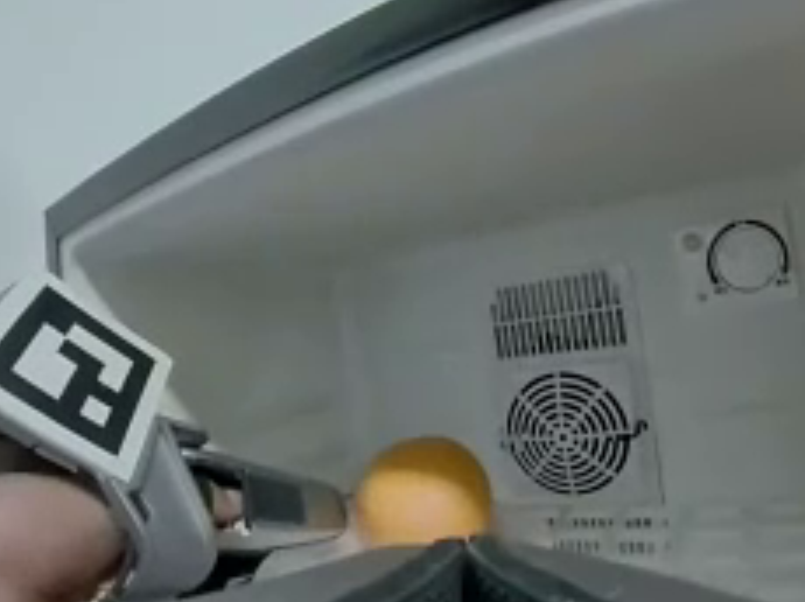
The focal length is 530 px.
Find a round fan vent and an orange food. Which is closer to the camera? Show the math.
Round fan vent: at (572, 435), depth ≈ 31.4 cm
Orange food: at (425, 491), depth ≈ 24.6 cm
Depths: 24.6 < 31.4
Closer: orange food
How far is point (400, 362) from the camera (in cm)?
37.8
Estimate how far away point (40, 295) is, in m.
0.153
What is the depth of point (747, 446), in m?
0.267
